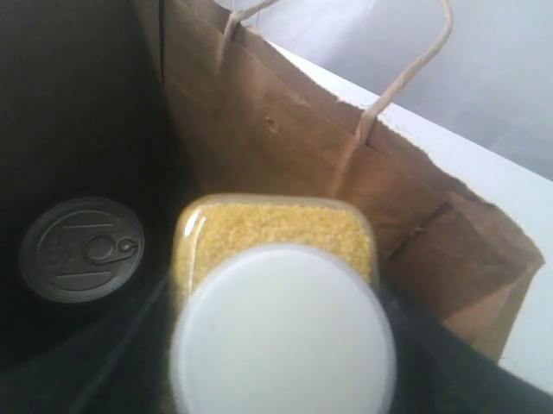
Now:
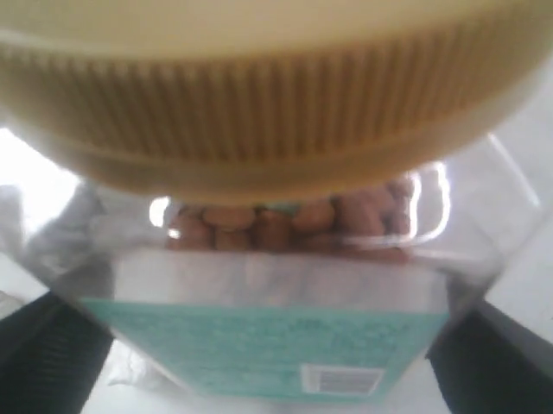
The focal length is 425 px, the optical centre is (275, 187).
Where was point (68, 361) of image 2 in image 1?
on the gripper
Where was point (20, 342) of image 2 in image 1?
on the gripper
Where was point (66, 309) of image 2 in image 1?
on the gripper
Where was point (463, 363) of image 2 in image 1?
on the gripper
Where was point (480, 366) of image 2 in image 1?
on the gripper
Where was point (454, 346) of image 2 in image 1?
on the gripper
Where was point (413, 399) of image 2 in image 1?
out of view
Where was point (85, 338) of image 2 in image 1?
on the gripper
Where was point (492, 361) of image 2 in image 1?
on the gripper
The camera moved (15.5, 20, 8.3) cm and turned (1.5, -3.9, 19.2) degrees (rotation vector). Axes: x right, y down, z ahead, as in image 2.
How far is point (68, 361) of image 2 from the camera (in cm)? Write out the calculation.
Same point in image 1: it moves with the camera, so can't triangulate
Estimated depth ≈ 9.4 cm
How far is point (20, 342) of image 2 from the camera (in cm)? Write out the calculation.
Same point in image 1: it moves with the camera, so can't triangulate
Estimated depth ≈ 7.6 cm
